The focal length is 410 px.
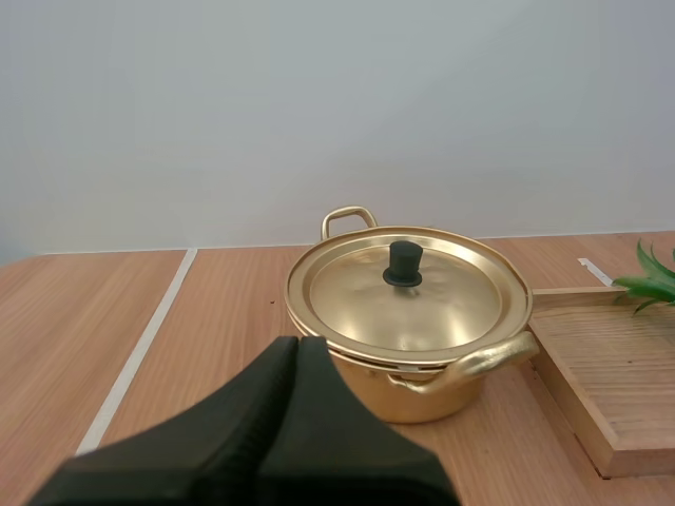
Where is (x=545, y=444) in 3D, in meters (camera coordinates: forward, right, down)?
(0.257, 0.128, 0.125)

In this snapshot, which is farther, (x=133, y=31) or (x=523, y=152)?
(x=523, y=152)

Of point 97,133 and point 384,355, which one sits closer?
point 384,355

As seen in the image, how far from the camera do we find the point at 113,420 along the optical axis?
28.0 centimetres

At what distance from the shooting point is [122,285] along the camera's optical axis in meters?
0.428

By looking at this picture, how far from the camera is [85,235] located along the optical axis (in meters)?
0.479

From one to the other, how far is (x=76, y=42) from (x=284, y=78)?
19.4 cm

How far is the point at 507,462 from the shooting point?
9.72 inches

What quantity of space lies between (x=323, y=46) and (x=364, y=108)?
7.1 centimetres

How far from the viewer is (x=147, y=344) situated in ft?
1.139

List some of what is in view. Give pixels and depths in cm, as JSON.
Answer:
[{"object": "black knob", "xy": [402, 265], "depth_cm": 27.6}, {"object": "gold pot", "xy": [412, 317], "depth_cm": 25.5}]

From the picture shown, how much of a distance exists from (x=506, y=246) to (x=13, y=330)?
0.511m

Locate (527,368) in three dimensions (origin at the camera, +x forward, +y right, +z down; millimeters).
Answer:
(314, 142, 93)

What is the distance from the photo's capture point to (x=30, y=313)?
0.388 metres

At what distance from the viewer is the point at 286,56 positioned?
396 mm

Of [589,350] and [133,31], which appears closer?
[589,350]

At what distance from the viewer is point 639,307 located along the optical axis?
0.356m

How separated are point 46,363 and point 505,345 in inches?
13.61
